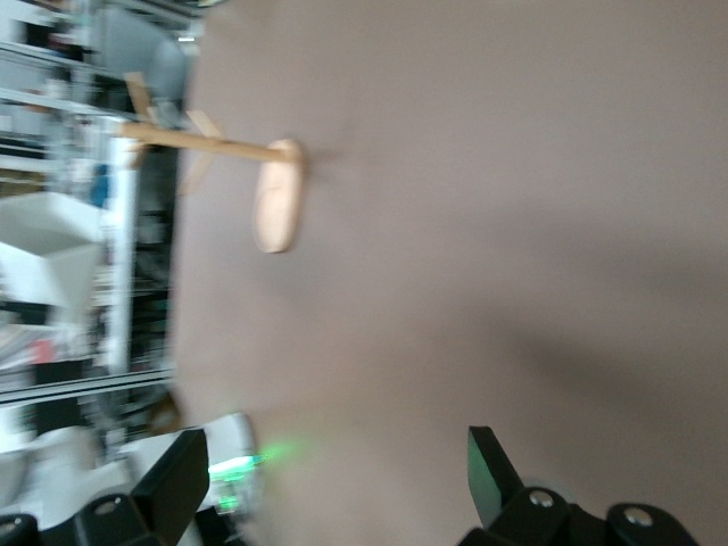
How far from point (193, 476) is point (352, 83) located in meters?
0.64

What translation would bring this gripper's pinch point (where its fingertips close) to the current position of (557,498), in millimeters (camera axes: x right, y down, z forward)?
(56, -7, -61)

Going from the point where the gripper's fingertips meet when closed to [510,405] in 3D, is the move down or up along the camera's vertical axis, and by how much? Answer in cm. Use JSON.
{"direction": "down", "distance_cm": 7.4}

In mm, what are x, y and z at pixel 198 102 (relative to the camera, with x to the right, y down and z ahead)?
(-495, -505, 1286)

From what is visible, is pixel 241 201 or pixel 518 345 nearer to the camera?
pixel 518 345

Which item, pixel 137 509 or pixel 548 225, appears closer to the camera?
pixel 137 509

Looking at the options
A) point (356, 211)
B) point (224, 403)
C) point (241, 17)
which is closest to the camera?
point (356, 211)

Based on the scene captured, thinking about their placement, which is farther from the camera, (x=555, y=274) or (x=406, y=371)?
(x=406, y=371)

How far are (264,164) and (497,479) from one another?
88.8 centimetres

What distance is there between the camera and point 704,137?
31.6 cm

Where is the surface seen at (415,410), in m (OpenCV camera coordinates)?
(0.063, 0.174, 0.565)

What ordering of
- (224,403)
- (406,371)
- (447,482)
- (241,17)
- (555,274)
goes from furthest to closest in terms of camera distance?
(224,403)
(241,17)
(406,371)
(447,482)
(555,274)

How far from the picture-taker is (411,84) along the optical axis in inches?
22.30

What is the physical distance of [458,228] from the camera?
1.656 ft

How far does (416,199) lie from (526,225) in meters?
0.16

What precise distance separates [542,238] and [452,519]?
0.34 meters

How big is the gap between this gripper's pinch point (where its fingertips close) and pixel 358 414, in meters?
0.52

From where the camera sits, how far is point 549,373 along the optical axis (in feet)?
1.36

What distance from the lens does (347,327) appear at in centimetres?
68.6

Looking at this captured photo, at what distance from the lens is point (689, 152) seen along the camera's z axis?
0.32m

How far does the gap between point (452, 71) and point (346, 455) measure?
1.865 ft

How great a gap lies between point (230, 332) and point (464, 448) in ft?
2.45

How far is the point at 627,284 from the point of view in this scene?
0.36m

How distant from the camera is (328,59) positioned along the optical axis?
2.375ft

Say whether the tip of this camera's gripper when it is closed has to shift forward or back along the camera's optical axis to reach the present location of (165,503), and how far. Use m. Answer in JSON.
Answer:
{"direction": "back", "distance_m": 0.045}

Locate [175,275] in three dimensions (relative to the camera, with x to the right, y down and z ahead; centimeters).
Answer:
(-65.6, 0.4, 150.7)

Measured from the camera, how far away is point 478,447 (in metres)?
0.13
